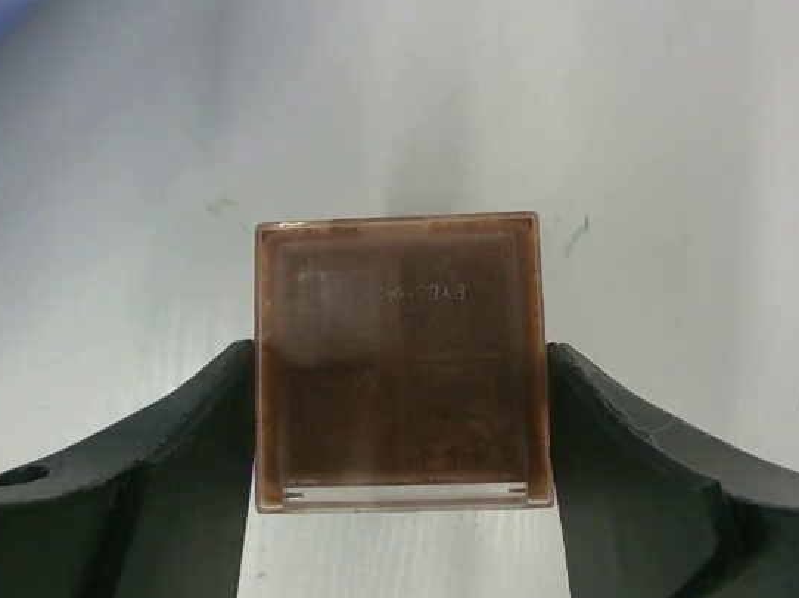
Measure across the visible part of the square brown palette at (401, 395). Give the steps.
Real span ~ 6.7 cm
Edge pixels: (397, 218), (404, 508)
Span in pixels = sqrt((404 - 397)**2 + (508 - 218)**2) = 290 px
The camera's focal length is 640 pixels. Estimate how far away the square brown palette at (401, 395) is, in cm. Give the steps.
Depth = focal length * real span / span in pixels = 640 * 6.7 / 290 = 14.8 cm
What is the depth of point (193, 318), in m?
0.23
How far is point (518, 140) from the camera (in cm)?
24.2
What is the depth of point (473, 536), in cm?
23.2
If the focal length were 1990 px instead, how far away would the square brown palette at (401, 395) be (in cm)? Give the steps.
Depth = focal length * real span / span in pixels = 1990 * 6.7 / 290 = 46.0 cm
